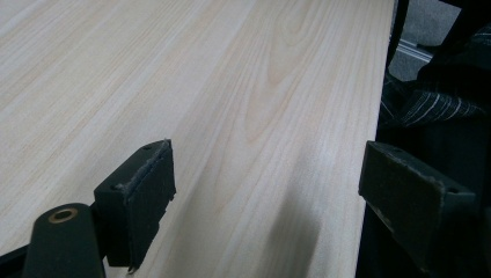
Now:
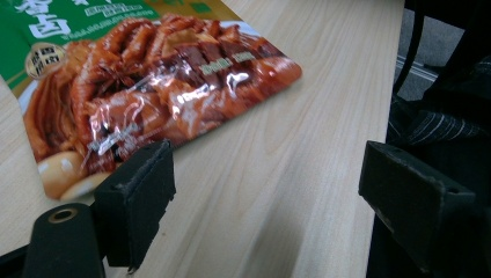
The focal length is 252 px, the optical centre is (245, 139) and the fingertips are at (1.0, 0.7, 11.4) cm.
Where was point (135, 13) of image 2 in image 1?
out of view
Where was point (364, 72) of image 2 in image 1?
[354, 50]
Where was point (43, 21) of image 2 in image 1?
out of view
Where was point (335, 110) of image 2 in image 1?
[323, 92]
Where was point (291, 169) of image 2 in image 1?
[274, 158]
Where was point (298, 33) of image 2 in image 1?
[283, 8]
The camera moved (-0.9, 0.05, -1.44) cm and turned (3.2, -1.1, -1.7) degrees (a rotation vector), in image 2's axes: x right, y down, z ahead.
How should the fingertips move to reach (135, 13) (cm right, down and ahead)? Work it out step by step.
In image 1: out of view, so can't triangulate
Estimated depth ≈ 17.8 cm
Right of the camera = (x - centre x) × depth / focal length = (135 - 245) × 17.8 / 252 = -7.8 cm
Down from the camera = (y - centre y) × depth / focal length = (13 - 139) × 17.8 / 252 = -8.9 cm
From the fingertips = (right, down, depth) - fingertips = (-7.8, -8.9, 17.8) - (1.0, 0.7, 11.4) = (-8.8, -9.6, 6.4) cm
Would the fingertips close on that exact spot? no
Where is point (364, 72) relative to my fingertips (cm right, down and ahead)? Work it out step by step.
In image 1: (354, 50)
Lens distortion: small
With the camera's turn undone = (354, 50) rotated by (-3.2, 1.1, 1.7) degrees = (360, 68)
Parallax in x = 360 - 364 = -4 px, too small to triangulate
Estimated depth ≈ 20.0 cm
Right of the camera = (x - centre x) × depth / focal length = (364 - 245) × 20.0 / 252 = 9.4 cm
Down from the camera = (y - centre y) × depth / focal length = (72 - 139) × 20.0 / 252 = -5.3 cm
From the fingertips = (right, down, depth) - fingertips = (9.4, -5.3, 20.0) - (1.0, 0.7, 11.4) = (8.4, -6.0, 8.6) cm
Would the fingertips close on that exact spot? no
